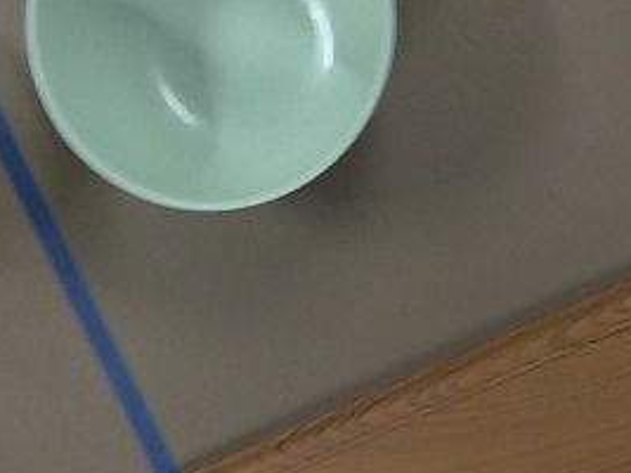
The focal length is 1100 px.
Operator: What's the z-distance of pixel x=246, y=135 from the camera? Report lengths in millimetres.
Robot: approximately 437 mm
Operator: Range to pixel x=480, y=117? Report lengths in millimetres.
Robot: approximately 422 mm
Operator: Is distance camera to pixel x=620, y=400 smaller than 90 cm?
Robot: yes
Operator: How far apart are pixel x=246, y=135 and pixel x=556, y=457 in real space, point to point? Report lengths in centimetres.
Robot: approximately 17.1 cm
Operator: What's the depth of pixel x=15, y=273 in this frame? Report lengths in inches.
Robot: approximately 18.7 in
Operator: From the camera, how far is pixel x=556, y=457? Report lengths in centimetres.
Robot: approximately 41.2 cm
